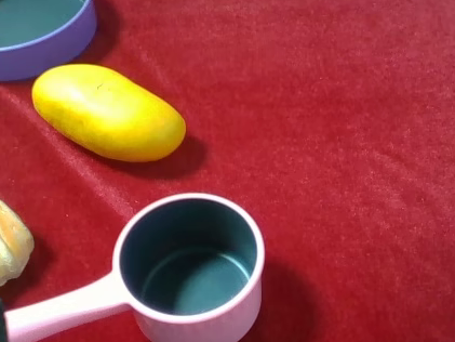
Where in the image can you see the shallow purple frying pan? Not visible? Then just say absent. column 12, row 15
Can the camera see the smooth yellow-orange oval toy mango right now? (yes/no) Yes.
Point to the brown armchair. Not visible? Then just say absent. absent
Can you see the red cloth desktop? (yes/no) Yes.
